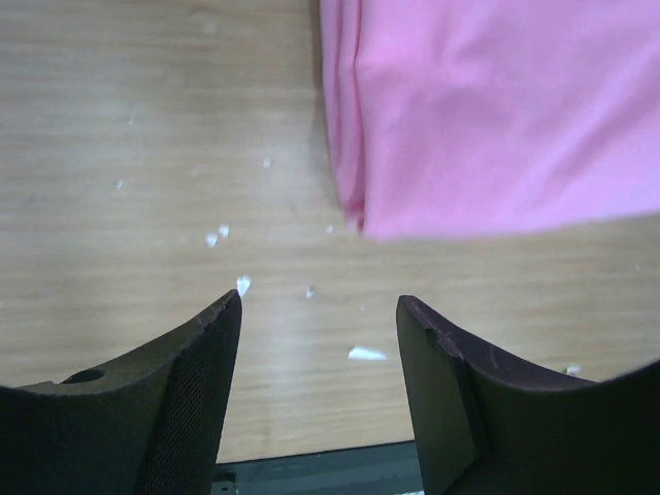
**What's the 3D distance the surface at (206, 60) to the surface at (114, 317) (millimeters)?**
Close to 179 millimetres.

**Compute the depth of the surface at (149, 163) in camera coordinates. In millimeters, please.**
The surface at (149, 163) sits about 217 millimetres away.

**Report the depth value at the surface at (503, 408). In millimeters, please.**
Looks like 63 millimetres.

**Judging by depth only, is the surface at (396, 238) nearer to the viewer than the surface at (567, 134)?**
nope

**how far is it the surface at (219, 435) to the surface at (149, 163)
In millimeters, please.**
The distance is about 156 millimetres.

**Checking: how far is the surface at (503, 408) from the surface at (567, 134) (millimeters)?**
roughly 209 millimetres

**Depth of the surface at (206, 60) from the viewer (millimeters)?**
Maybe 194 millimetres.

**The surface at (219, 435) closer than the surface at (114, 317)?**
yep

